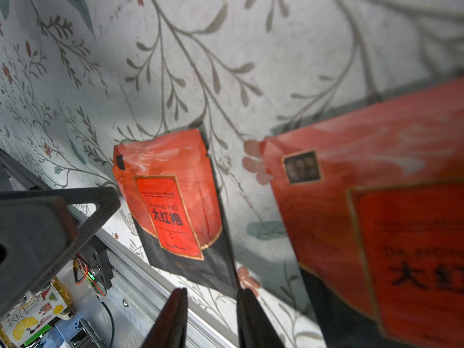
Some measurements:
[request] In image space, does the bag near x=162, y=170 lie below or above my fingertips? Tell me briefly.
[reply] In the shot, the bag near x=162, y=170 is above the fingertips.
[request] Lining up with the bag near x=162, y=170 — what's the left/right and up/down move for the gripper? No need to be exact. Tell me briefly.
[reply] Move the gripper 28 millimetres left and 44 millimetres up.
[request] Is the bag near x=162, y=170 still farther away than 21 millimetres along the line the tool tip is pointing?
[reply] Yes
